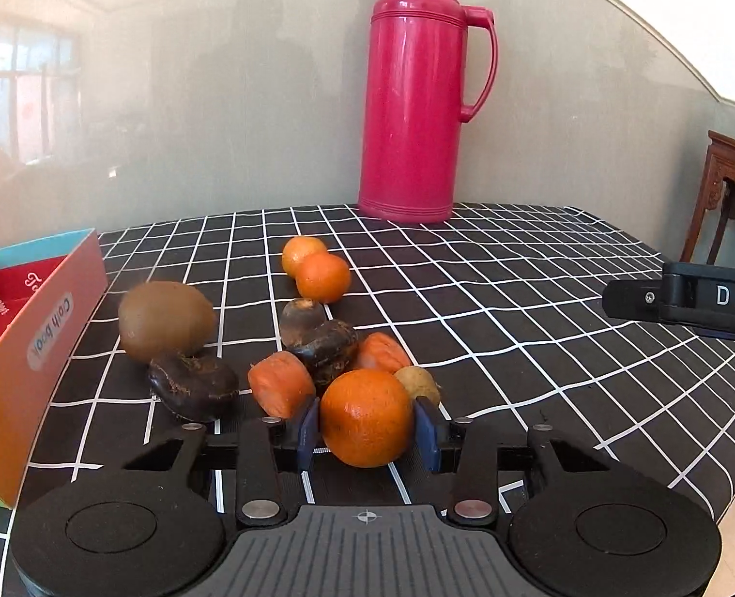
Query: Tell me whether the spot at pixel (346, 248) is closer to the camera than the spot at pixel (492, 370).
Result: No.
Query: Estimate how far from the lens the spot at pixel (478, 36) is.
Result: Roughly 45.2cm.
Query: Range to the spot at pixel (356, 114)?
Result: Roughly 47.5cm.
